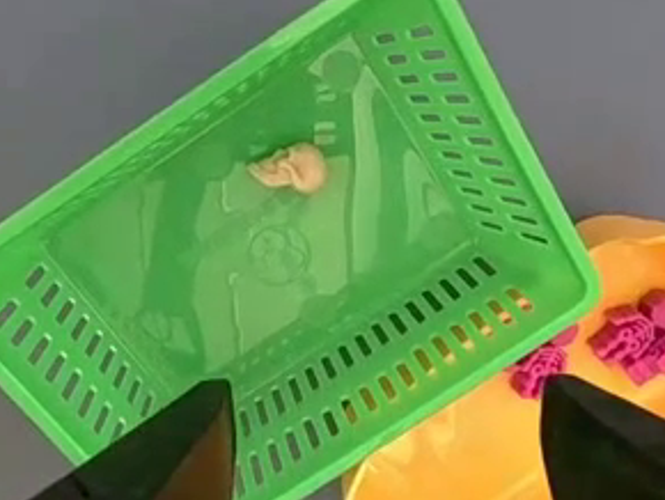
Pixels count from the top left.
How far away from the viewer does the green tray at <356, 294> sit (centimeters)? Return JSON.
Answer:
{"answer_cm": 26.2}
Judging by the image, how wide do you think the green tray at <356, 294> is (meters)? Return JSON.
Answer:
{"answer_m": 0.149}
